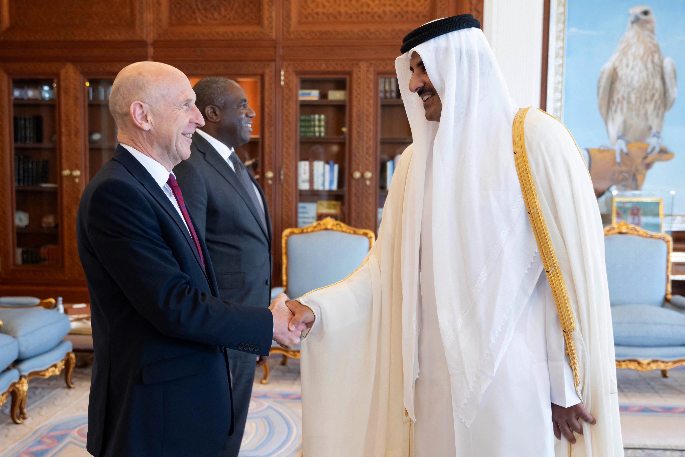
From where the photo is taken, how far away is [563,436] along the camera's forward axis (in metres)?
1.38

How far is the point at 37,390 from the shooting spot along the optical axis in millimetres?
3357

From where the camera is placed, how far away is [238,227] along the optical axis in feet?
7.00

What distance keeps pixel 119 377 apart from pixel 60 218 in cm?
385

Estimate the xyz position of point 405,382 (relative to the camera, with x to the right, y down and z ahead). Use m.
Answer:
(0.18, 0.43, 1.47)

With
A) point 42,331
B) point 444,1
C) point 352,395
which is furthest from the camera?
point 444,1

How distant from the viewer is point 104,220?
115cm

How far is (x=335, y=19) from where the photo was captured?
4.16 metres

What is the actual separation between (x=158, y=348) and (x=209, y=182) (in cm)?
98

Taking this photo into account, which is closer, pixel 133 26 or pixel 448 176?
pixel 448 176

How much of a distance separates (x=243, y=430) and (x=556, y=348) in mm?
1409

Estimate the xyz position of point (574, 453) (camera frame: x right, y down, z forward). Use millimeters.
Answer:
(610, 593, 1376)

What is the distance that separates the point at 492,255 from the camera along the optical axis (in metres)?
1.35

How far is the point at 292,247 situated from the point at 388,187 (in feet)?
3.09

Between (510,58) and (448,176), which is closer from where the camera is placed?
(448,176)

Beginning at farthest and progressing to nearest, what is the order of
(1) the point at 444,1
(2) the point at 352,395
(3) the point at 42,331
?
(1) the point at 444,1 → (3) the point at 42,331 → (2) the point at 352,395

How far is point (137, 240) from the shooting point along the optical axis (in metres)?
1.15

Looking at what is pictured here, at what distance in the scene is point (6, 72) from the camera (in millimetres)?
4434

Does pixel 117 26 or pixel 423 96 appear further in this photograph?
pixel 117 26

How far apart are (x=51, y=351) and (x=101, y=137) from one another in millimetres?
2084

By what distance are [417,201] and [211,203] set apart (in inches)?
37.7

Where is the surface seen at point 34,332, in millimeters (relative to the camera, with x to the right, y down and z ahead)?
(-1759, 592, 2984)

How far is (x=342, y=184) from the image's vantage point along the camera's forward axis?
173 inches
